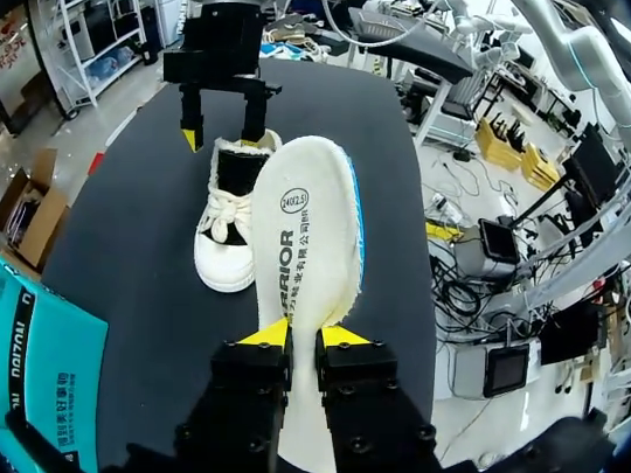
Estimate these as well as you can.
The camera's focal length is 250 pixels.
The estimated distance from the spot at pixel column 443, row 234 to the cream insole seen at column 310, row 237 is 54.3 inches.
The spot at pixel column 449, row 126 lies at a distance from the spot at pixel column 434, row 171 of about 15.4 inches.
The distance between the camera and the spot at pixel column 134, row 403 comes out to 8.1 inches.
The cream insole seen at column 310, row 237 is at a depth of 4.4 inches.
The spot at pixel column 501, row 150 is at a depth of 64.8 inches.
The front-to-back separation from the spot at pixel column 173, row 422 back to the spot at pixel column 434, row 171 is 54.6 inches.
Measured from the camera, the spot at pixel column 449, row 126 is 60.4 inches away.
